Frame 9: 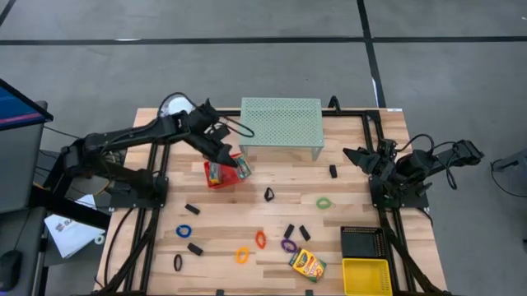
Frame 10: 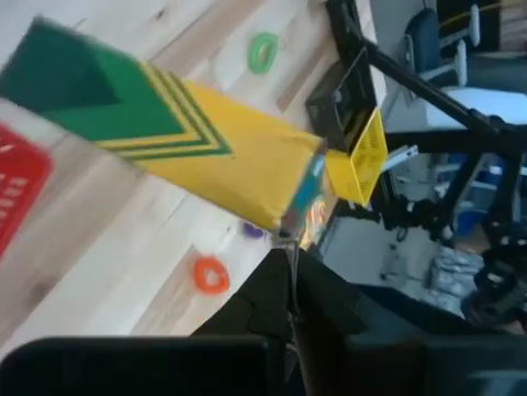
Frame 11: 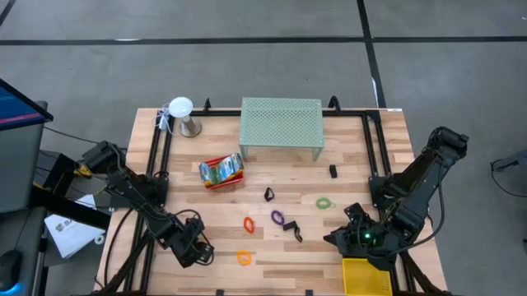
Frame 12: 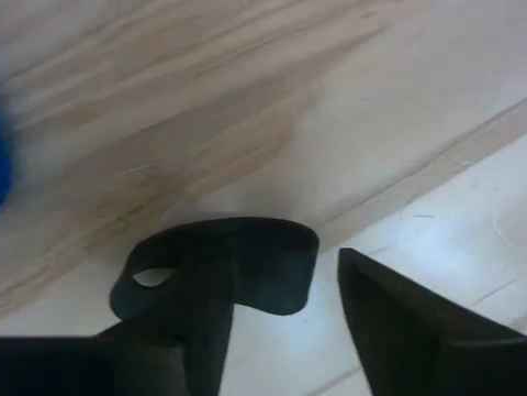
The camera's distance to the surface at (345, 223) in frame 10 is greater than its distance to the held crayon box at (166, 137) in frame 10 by 2.774 metres.
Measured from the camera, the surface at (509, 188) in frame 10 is 0.750 metres away.
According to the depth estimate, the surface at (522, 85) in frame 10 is 2.135 metres from the camera.
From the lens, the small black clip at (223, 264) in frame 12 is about 0.091 metres away.
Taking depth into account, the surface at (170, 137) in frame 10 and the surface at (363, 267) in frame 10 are 3.393 metres apart.
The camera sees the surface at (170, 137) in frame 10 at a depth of 0.100 metres.
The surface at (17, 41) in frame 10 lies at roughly 0.235 metres from the camera.
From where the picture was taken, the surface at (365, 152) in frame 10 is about 0.715 metres away.
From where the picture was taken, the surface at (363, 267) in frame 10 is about 3.291 metres away.
